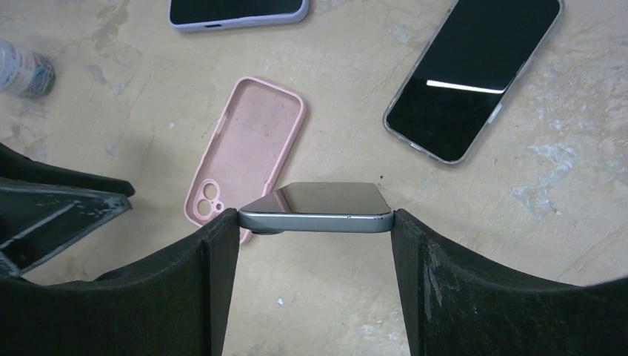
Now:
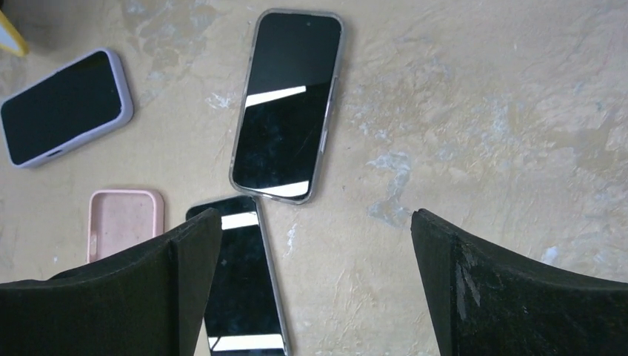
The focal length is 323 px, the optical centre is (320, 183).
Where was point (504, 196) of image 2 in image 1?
out of view
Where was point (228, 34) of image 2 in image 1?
out of view
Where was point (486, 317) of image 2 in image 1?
on the gripper
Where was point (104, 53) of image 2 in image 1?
out of view
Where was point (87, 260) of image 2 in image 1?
[208, 137]
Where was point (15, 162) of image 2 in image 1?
[172, 21]
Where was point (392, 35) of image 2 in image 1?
[611, 32]
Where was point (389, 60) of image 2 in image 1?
[596, 57]
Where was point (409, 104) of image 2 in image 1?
[598, 106]
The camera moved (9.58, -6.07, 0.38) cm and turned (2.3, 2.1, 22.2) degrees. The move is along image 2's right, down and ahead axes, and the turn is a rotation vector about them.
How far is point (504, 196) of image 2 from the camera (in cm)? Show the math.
In image 1: out of view, so can't triangulate
Depth by eye ≈ 22.7 cm
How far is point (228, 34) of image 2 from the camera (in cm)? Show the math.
In image 1: out of view, so can't triangulate
Depth by eye ≈ 27.9 cm
